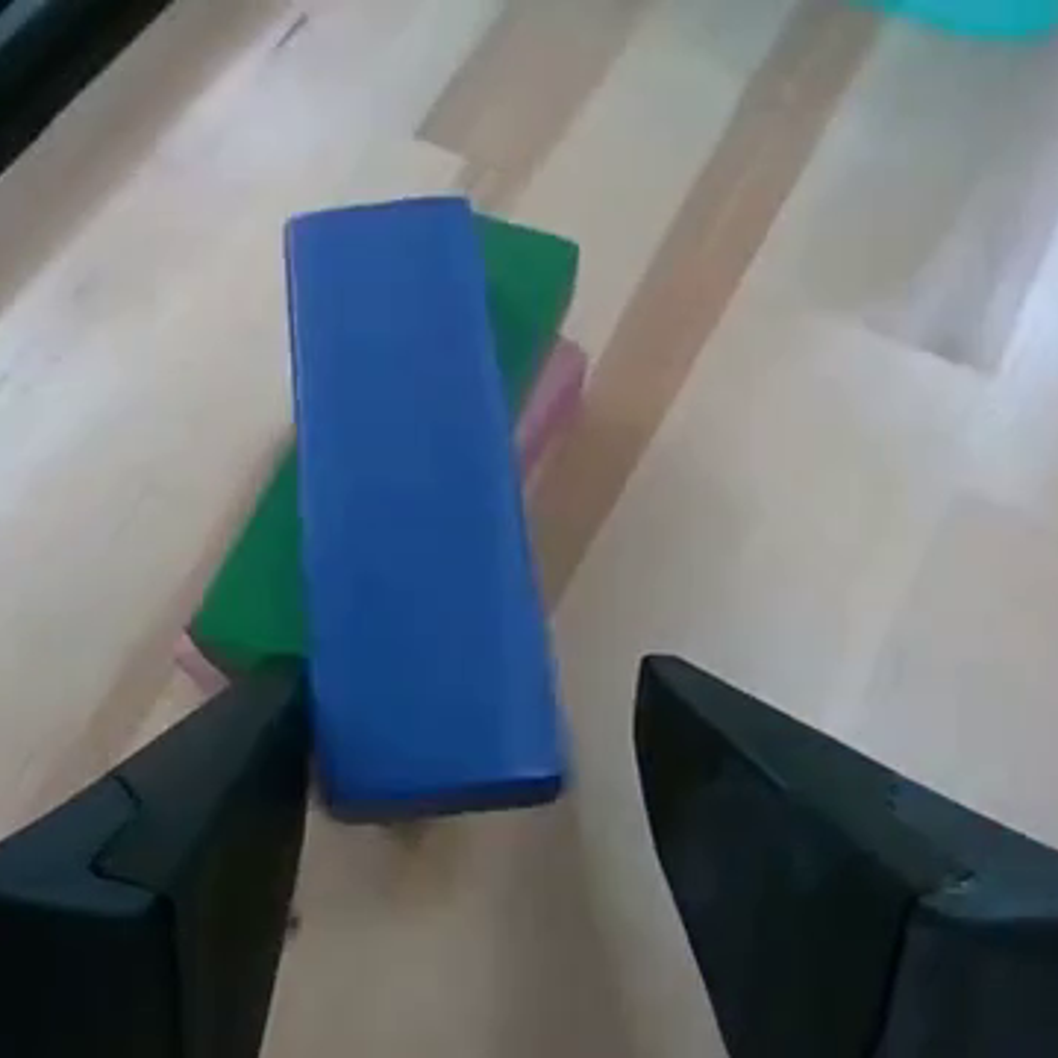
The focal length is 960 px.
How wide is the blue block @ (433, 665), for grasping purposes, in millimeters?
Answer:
Just about 22 mm.
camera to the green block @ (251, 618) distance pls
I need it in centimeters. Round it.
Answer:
Depth: 11 cm.
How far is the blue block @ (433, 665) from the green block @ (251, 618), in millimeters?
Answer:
It comes to 27 mm.
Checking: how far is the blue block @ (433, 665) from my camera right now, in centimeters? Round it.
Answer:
It's 9 cm away.
